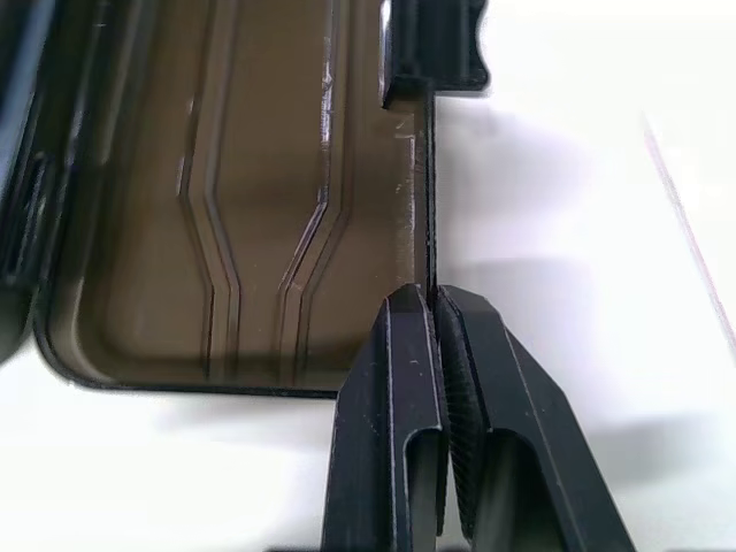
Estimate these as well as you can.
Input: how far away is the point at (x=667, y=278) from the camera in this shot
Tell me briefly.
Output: That's 14.1cm.
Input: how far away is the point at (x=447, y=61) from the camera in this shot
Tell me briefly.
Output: That's 10.9cm.
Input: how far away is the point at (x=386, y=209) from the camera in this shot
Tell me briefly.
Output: That's 11.5cm.
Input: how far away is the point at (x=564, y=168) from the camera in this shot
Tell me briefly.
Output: That's 14.5cm.
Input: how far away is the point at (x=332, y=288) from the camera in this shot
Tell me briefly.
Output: That's 11.0cm.
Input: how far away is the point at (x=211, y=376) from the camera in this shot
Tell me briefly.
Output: That's 10.5cm.
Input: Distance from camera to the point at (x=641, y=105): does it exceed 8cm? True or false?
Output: True
